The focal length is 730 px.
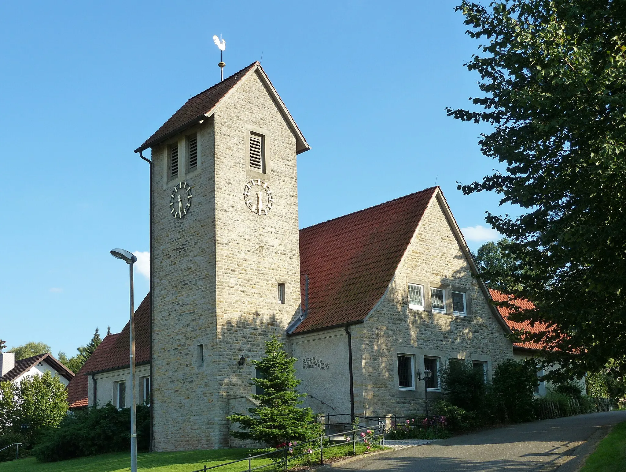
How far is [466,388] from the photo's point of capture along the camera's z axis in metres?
24.4

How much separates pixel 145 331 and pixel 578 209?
846 inches

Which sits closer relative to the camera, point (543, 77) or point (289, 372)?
point (543, 77)

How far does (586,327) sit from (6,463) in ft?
86.6

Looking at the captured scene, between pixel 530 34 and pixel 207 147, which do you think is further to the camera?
pixel 207 147

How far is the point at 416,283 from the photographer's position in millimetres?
26250

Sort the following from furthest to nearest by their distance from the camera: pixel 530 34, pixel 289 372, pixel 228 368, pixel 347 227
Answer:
1. pixel 347 227
2. pixel 228 368
3. pixel 289 372
4. pixel 530 34

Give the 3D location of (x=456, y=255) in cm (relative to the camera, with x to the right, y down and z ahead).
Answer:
(558, 74, 2816)

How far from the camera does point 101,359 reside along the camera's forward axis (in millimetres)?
35281

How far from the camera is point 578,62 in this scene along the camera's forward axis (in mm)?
14391

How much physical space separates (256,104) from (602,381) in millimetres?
20943

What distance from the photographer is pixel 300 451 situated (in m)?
18.1

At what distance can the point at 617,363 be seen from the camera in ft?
59.7

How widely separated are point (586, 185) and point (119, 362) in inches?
935

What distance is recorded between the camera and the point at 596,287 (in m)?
14.2

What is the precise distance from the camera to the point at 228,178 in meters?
26.0

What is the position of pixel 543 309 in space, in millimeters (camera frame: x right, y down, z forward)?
(5237, 1667, 16531)

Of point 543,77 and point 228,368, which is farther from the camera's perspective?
point 228,368

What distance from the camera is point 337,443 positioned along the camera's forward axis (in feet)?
66.1

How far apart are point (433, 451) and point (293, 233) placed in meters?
11.3

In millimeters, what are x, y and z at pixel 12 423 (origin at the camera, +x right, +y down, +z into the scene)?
(-15870, 9920, 38406)

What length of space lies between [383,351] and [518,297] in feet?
23.6

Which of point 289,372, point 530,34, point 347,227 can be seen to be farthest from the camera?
point 347,227
